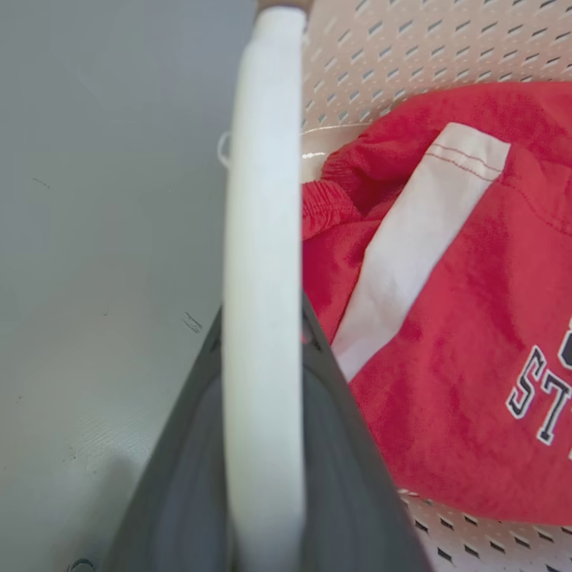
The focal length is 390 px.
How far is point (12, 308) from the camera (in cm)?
25.5
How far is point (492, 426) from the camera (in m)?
0.13
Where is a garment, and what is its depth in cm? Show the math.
Position in the image: (534, 260)
Edges: (532, 83), (532, 521)
Size in pixels = 521 - 83 = 438 px
Actual size ≈ 16.7 cm
Depth = focal length * actual size / size in pixels = 390 * 16.7 / 438 = 14.9 cm
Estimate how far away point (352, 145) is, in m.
0.17
